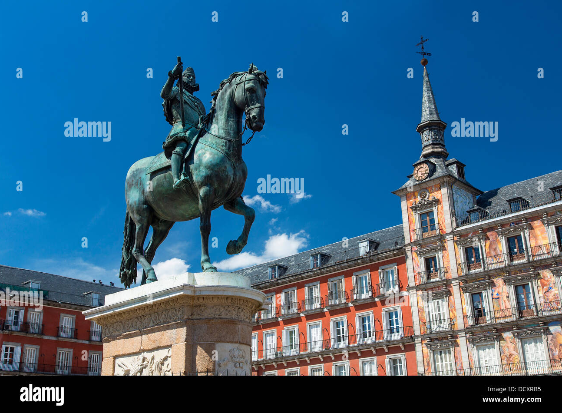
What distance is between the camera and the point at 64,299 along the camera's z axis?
52.6 m

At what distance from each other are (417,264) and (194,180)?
38339mm

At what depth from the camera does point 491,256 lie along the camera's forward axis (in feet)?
133

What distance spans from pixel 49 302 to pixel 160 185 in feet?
151

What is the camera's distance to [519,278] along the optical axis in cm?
3857

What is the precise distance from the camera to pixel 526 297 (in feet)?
126

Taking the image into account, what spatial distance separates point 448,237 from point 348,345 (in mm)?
12175

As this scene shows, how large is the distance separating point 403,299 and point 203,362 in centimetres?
3887

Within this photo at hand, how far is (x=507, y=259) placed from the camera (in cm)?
3951

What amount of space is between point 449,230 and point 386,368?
1183 centimetres

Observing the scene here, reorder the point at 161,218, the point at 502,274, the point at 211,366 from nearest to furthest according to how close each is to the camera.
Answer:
the point at 211,366 < the point at 161,218 < the point at 502,274

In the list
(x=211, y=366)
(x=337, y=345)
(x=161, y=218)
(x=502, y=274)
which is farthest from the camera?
(x=337, y=345)

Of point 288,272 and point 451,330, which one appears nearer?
point 451,330

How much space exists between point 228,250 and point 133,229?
1.95 m

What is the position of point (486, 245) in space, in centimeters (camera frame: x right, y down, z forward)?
(1528, 290, 4114)

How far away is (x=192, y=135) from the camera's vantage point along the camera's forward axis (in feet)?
28.7

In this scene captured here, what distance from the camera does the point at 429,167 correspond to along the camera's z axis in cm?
4617

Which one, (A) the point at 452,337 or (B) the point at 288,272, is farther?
(B) the point at 288,272

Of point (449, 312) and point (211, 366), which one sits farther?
point (449, 312)

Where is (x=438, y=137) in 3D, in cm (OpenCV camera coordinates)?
(1435, -632, 5033)

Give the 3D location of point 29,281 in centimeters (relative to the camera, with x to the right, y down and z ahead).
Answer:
(-2314, 692, 5095)

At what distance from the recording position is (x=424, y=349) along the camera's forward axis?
41.7 m

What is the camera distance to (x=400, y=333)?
43.7 m
